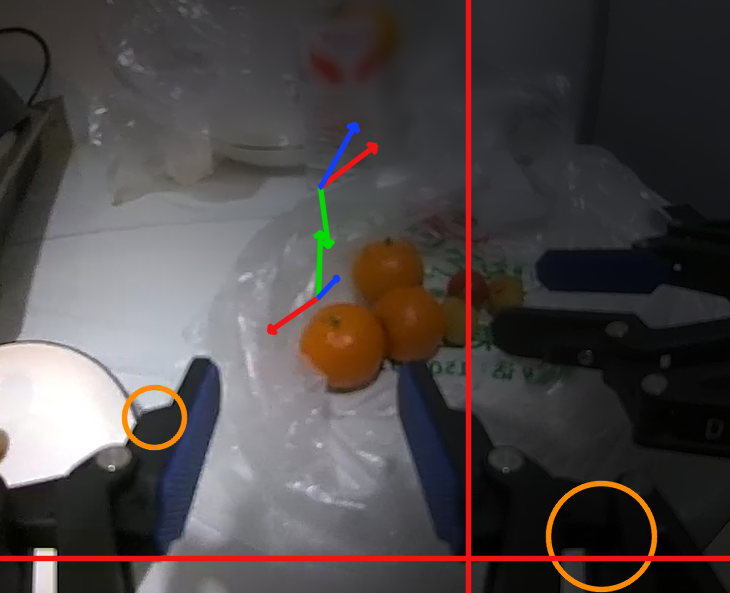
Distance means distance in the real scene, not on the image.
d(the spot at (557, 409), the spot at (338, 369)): 121 mm
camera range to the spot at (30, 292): 289 mm
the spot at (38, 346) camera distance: 206 mm
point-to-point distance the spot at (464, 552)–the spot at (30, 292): 357 mm
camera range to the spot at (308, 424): 207 mm
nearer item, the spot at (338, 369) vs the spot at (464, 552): the spot at (464, 552)
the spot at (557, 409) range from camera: 229 mm
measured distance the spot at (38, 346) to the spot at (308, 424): 156 mm
